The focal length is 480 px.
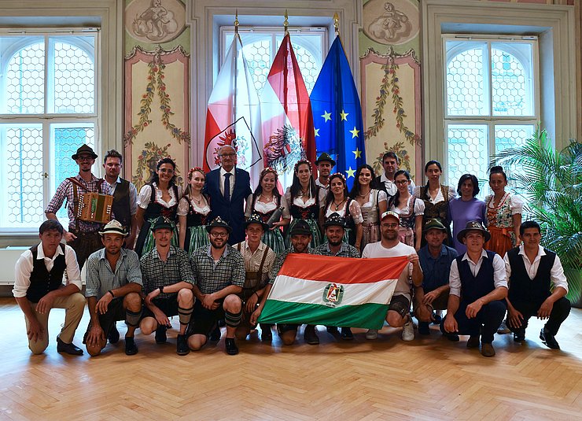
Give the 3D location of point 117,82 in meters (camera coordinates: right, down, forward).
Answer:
(-2.09, -1.54, 5.82)

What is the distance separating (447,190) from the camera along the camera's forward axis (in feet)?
15.0

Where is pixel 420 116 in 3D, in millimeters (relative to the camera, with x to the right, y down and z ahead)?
(1607, -1172, 6012)

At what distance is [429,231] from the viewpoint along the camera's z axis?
13.2ft

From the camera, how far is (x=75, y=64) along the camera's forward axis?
6.23 metres

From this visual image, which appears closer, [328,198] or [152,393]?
[152,393]

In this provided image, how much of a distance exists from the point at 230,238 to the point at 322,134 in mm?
1898

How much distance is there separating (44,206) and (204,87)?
258 cm

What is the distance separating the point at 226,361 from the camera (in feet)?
10.9

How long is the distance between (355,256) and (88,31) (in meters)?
4.54

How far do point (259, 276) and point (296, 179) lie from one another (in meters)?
1.01

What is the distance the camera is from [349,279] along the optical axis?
387 centimetres

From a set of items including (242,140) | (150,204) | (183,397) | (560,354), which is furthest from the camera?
(242,140)

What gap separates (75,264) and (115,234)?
39cm

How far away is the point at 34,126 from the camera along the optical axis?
6.26 meters

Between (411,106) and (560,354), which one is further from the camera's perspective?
(411,106)

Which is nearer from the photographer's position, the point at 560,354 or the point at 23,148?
the point at 560,354

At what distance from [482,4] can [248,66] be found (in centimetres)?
307

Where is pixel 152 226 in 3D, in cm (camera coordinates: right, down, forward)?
(-120, 14, 417)

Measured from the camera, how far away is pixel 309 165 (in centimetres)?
444

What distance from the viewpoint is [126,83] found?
19.2 ft

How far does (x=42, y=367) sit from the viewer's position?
127 inches

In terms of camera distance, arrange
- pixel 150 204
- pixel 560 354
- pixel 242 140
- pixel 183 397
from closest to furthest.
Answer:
pixel 183 397, pixel 560 354, pixel 150 204, pixel 242 140
